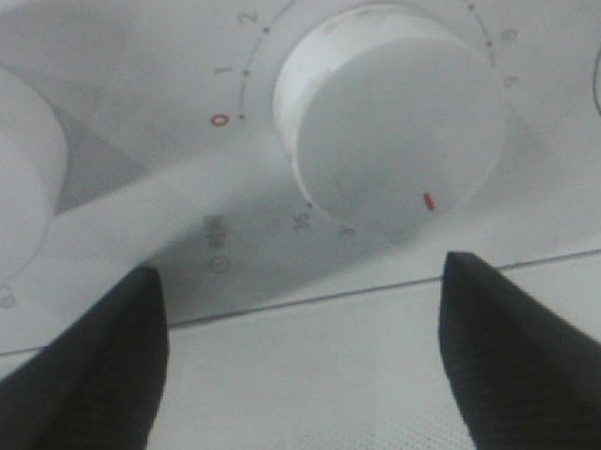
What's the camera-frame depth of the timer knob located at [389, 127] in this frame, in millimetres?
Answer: Roughly 94 mm.
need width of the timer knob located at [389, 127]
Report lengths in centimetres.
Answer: Roughly 3.4 cm.
